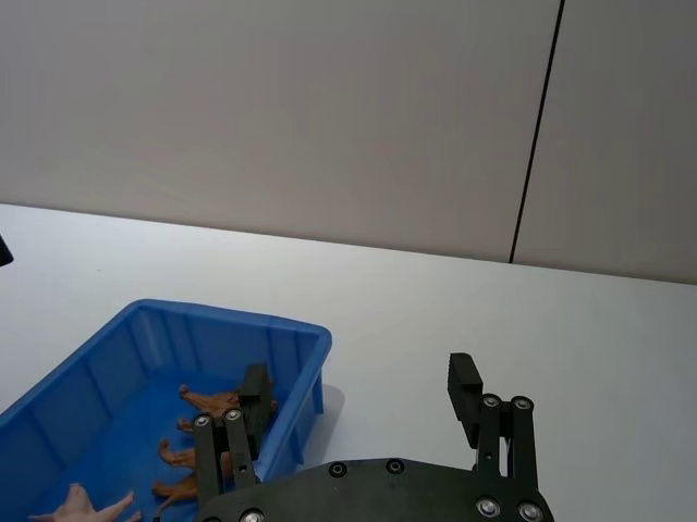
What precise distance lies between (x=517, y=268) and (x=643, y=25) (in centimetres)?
26.9

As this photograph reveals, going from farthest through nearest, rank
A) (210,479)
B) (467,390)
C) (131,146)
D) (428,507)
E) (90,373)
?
(131,146)
(90,373)
(467,390)
(210,479)
(428,507)

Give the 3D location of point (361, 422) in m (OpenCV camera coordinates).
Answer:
(0.012, 0.128, 0.341)

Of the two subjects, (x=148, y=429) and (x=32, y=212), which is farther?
(x=32, y=212)

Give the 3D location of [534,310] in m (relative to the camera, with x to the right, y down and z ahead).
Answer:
(0.201, 0.052, 0.457)

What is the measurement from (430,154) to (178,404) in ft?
1.225

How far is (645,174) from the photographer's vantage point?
0.448m

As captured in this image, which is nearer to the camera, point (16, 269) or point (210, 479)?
point (210, 479)

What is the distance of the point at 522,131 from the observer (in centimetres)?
46.2

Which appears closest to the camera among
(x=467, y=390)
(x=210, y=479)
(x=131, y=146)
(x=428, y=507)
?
(x=428, y=507)

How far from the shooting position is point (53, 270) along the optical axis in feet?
1.789

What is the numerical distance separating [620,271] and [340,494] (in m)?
0.522

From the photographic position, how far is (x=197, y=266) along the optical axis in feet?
1.792

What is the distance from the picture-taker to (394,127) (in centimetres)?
50.0

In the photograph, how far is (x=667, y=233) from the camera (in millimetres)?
471

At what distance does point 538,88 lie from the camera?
0.438 m

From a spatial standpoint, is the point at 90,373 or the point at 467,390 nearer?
the point at 467,390

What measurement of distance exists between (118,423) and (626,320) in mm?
484

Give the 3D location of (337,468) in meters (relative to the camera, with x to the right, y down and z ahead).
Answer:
(-0.003, 0.055, 0.114)

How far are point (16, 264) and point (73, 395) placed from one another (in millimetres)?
359

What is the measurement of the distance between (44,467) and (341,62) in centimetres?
45.8

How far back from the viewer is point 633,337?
0.416 m

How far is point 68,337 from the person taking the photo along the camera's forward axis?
43.7 centimetres
